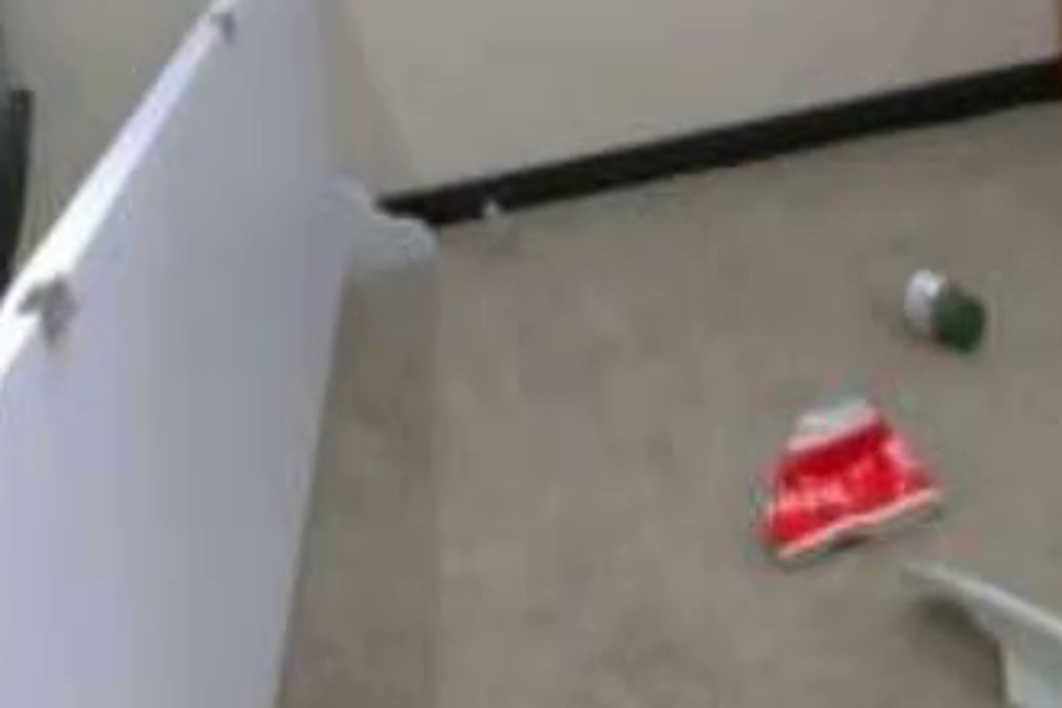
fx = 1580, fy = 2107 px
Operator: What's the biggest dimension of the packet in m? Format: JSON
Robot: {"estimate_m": 0.15}
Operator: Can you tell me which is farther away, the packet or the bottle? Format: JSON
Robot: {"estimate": "bottle"}
